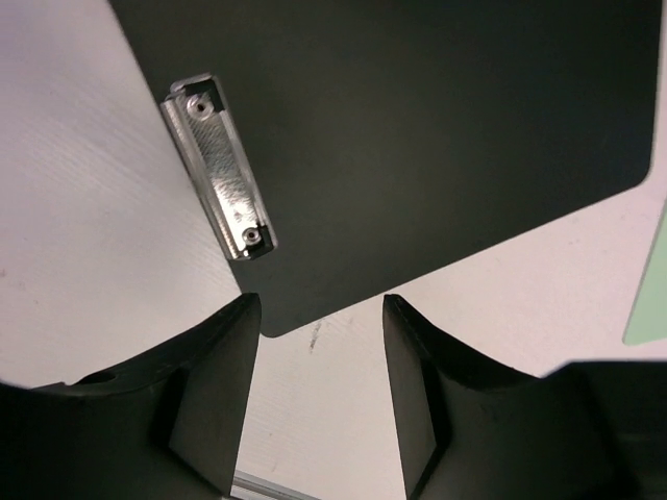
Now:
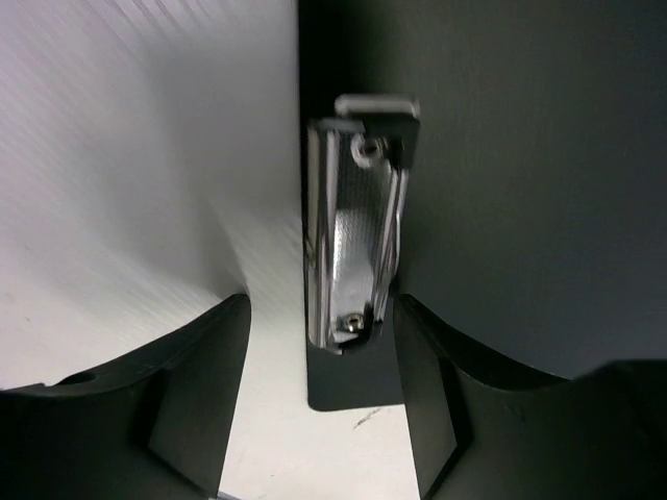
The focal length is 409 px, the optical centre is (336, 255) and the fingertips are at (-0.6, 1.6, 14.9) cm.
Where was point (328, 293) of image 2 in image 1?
[224, 218]
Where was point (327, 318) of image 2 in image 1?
[231, 237]
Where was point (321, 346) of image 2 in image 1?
[234, 258]
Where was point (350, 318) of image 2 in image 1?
[247, 232]
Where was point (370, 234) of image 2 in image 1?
[231, 167]
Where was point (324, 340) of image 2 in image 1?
[235, 253]
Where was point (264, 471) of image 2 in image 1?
[261, 428]
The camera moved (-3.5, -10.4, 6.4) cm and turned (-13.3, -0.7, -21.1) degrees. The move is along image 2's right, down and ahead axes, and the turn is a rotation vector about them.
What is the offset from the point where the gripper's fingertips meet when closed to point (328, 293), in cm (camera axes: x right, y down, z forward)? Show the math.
Match in image 1: (224, 218)
Lens distortion: small
With the camera's turn undone = (224, 218) rotated by (13.3, 0.7, 21.1) degrees = (263, 81)
Parallax in y = 81 - 293 = -212 px
Pixels from centre = 81 - 255 = -174 px
Depth = (focal length * move down - pixels from centre * move ahead) / parallax = (409 * (-10.4) - (-174) * 6.4) / (-212) = (-4253.6 - (-1113.6)) / (-212) = -3140 / (-212) = 14.8 cm
Right of the camera = (x - centre x) * depth / focal length = (328 - 336) * 14.8 / 409 = -0.3 cm
Down from the camera = (y - centre y) * depth / focal length = (293 - 255) * 14.8 / 409 = 1.4 cm
From the fingertips = (right, down, depth) - fingertips = (-0.3, 1.4, 14.8) - (-0.6, 1.6, 14.9) = (0.3, -0.2, -0.1) cm
Between the fingers? yes
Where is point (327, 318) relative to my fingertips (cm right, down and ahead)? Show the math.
Match in image 1: (231, 237)
Lens distortion: small
With the camera's turn undone = (231, 237) rotated by (13.3, 0.7, 21.1) degrees = (263, 103)
Parallax in y = 103 - 318 = -215 px
Pixels from centre = 103 - 255 = -152 px
Depth = (focal length * move down - pixels from centre * move ahead) / parallax = (409 * (-10.4) - (-152) * 6.4) / (-215) = (-4253.6 - (-972.8)) / (-215) = -3280.8 / (-215) = 15.3 cm
Right of the camera = (x - centre x) * depth / focal length = (327 - 336) * 15.3 / 409 = -0.3 cm
Down from the camera = (y - centre y) * depth / focal length = (318 - 255) * 15.3 / 409 = 2.4 cm
From the fingertips = (right, down, depth) - fingertips = (-0.3, 2.4, 15.3) - (-0.6, 1.6, 14.9) = (0.3, 0.8, 0.4) cm
Between the fingers? yes
